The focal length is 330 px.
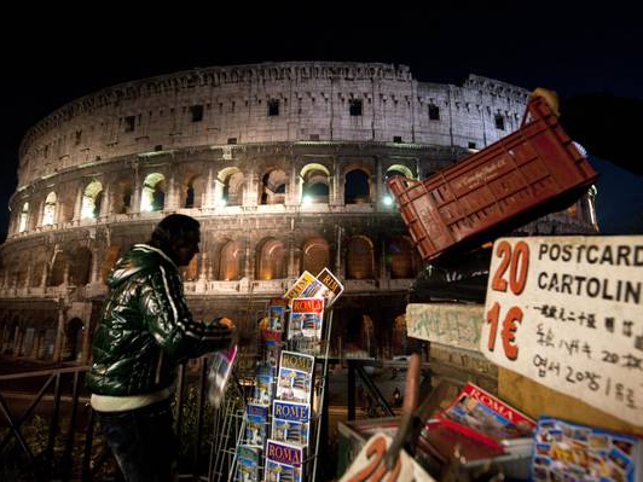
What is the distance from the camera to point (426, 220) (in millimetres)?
3387

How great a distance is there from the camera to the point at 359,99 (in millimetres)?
18249

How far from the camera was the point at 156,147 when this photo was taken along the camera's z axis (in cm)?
1921

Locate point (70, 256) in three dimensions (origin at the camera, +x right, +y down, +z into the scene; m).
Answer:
(-15.28, 0.95, 19.81)

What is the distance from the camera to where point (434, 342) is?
2.65 m

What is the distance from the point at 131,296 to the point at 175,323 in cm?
40

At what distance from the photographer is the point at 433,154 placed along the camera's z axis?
18.0 metres

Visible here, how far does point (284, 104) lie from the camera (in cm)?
1823

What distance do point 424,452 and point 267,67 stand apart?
20.4 metres

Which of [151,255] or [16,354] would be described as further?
[16,354]

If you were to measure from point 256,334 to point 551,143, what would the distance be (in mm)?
14522

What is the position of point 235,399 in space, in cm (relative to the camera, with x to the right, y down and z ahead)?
(-120, 220, 454)

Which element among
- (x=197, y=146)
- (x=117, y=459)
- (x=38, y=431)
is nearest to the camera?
(x=117, y=459)

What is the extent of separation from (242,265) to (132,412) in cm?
1503

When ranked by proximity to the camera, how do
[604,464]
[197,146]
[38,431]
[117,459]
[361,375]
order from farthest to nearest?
1. [197,146]
2. [38,431]
3. [361,375]
4. [117,459]
5. [604,464]

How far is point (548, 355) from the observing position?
1.46 metres

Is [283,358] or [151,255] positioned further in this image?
[283,358]

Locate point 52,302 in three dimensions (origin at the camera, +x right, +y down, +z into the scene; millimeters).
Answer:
(-16273, 3727, 19665)

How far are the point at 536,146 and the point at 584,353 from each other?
226cm

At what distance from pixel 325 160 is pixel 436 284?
15751 mm

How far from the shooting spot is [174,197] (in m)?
18.3

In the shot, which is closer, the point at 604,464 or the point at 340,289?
the point at 604,464

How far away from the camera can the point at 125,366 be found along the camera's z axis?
2184 millimetres
